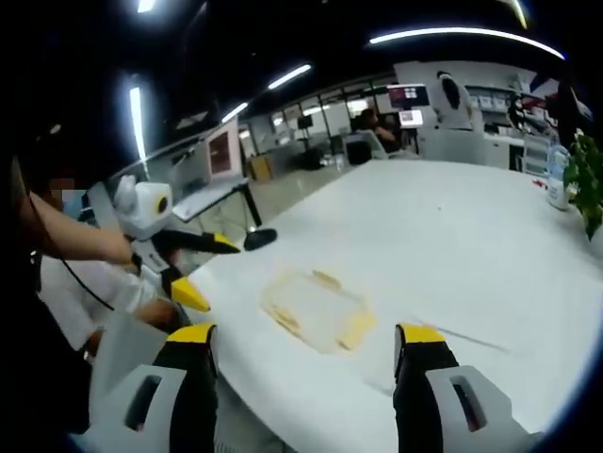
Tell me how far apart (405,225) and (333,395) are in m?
0.399

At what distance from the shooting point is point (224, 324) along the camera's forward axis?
31.4 cm

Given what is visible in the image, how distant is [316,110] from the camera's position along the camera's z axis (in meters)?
4.611

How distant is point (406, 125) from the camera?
8.569 feet

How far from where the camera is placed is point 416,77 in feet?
11.067

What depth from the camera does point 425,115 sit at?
2465 millimetres

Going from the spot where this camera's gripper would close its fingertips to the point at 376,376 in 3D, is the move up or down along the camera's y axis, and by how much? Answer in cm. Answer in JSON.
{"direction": "down", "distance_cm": 11.5}

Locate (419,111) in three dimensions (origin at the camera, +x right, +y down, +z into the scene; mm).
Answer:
(1858, -1954, 2403)

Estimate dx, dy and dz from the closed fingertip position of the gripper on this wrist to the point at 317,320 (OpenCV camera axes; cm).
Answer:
(0.9, 7.8, 15.6)

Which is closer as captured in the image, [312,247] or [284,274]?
[284,274]

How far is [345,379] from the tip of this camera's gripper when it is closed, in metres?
0.141

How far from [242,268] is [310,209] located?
32.1 centimetres

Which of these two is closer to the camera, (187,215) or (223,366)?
(223,366)

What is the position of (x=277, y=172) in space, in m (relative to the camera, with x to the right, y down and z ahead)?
(-0.690, -1.516, 4.834)

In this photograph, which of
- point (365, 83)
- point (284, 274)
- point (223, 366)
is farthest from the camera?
point (365, 83)

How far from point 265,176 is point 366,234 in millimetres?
4748

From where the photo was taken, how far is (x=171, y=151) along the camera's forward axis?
4.189 meters

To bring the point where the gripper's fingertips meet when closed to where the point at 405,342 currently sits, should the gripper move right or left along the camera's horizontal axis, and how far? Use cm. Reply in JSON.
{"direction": "right", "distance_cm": 4.0}

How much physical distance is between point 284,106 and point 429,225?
17.992 ft

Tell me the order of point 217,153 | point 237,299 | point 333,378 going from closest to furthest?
1. point 333,378
2. point 237,299
3. point 217,153

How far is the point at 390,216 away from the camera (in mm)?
497

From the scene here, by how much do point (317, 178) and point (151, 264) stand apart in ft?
12.979

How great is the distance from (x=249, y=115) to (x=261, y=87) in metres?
0.900

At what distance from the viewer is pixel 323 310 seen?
297 millimetres

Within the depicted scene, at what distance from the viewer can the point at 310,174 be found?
4432 mm

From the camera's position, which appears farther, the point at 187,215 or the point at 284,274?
the point at 187,215

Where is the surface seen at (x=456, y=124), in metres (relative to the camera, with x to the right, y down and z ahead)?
(1.781, -1.275, 1.576)
